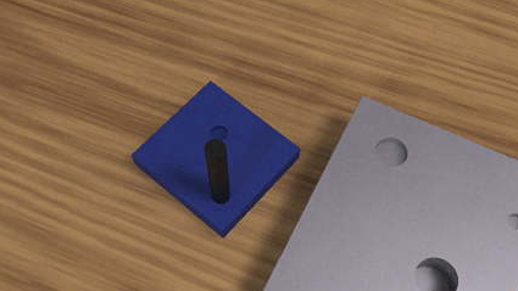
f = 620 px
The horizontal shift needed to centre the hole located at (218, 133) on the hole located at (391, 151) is 4 inches.
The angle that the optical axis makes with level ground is 62°.
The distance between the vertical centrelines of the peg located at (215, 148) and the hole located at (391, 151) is 4 inches.
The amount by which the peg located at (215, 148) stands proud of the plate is 2 inches.
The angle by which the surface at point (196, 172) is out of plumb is 90°.
